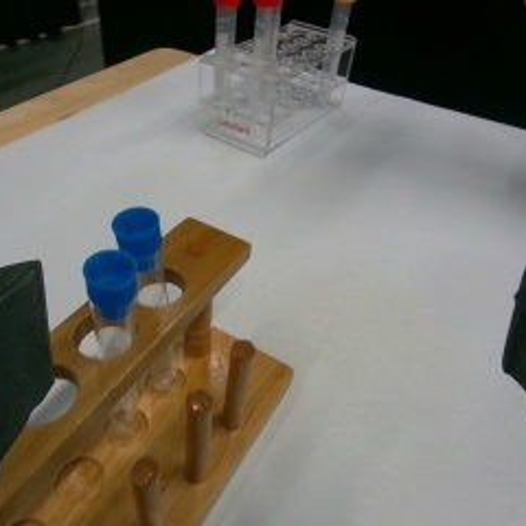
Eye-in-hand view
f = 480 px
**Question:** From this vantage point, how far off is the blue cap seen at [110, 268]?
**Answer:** About 148 millimeters.

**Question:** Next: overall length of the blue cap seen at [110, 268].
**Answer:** About 21 millimeters.

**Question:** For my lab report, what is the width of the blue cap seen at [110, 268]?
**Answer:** About 14 millimeters.

